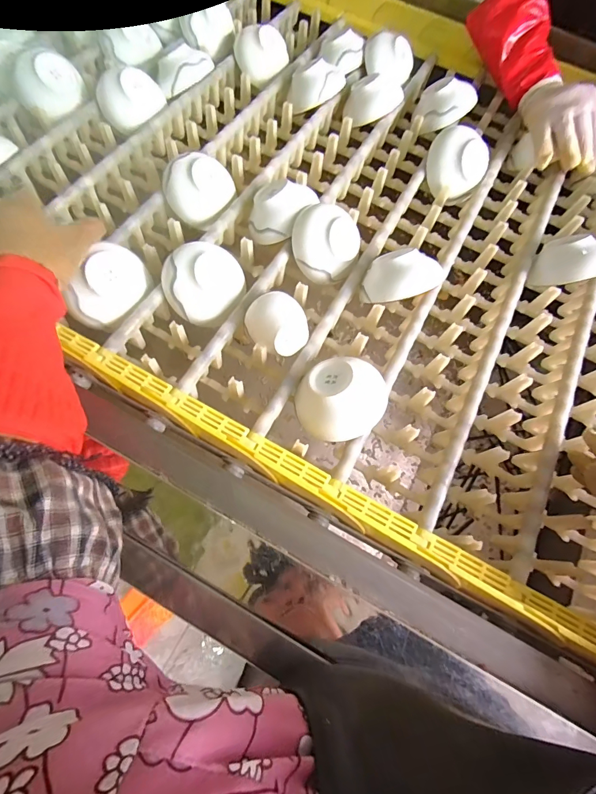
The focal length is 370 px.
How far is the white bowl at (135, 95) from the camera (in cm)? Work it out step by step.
Endpoints: (107, 70), (147, 121)
Real size ≈ 10.6 cm
Size in pixels = sqrt((147 - 107)^2 + (121 - 70)^2) = 65 px
Distance = focal length * real size / size in pixels = 370 * 10.6 / 65 = 60.3 cm
